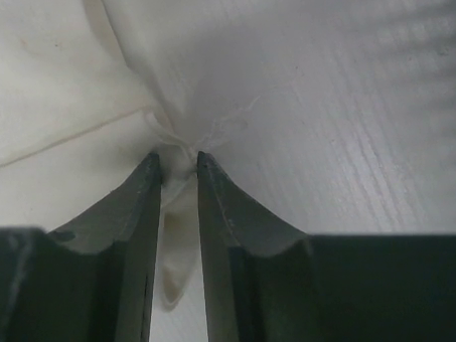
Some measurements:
Estimate the straight-line distance from the gripper tips to the cloth near (7, 115).
[A] 4.6 cm [B] 22.0 cm [C] 13.0 cm [D] 7.8 cm
-> D
